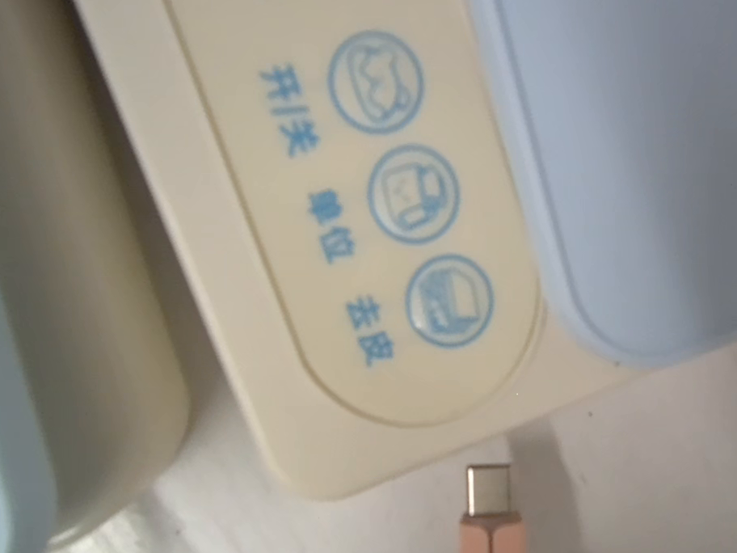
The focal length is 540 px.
The point at [199, 174] is at a depth of 7.8 cm.
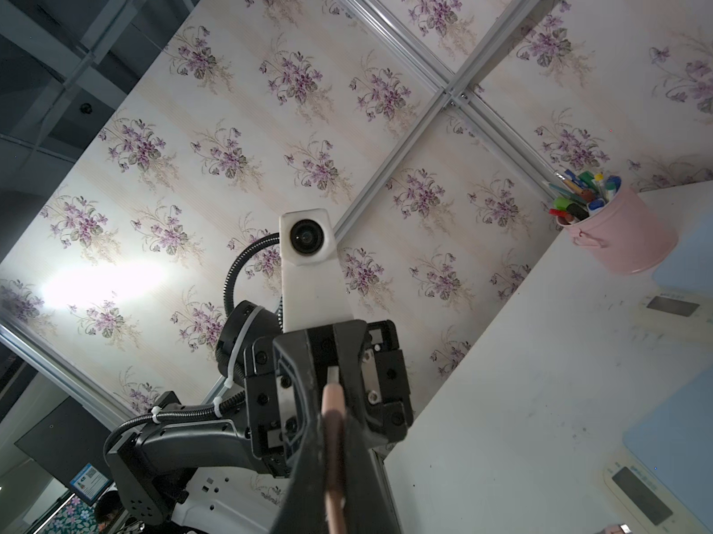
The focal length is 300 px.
The point at [452, 307] is at a depth of 75.6 cm.
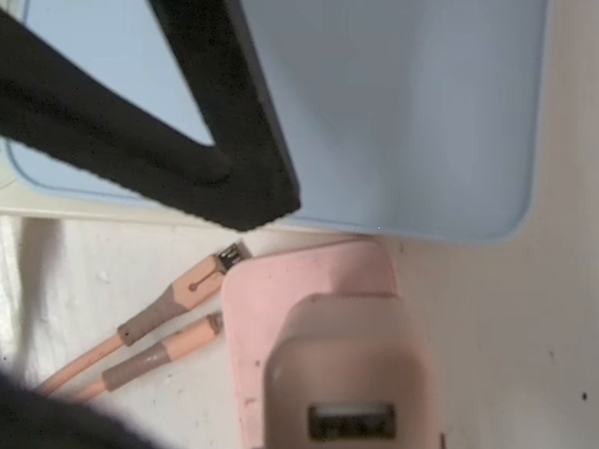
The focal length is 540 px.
The point at [464, 314] is at a depth of 16.0 cm.
